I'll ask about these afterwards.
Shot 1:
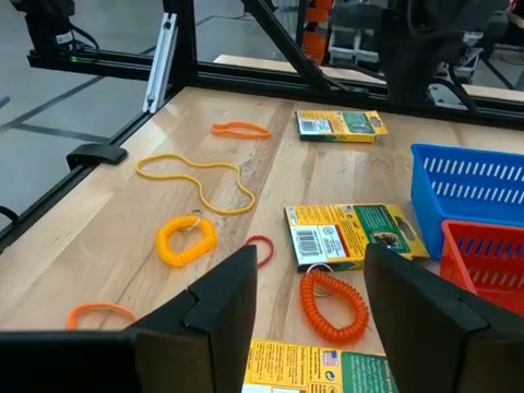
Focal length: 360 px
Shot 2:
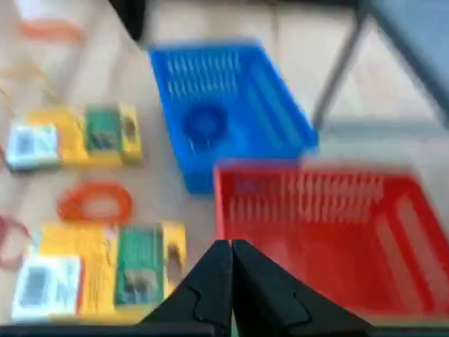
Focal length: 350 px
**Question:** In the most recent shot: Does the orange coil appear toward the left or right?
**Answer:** left

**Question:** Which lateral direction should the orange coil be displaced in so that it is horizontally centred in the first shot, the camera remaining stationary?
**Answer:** left

